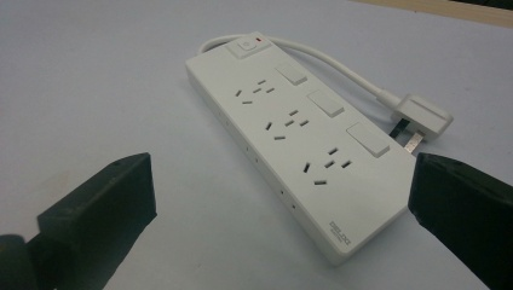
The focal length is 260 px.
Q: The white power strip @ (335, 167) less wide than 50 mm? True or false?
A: false
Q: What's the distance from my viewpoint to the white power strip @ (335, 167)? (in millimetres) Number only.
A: 174
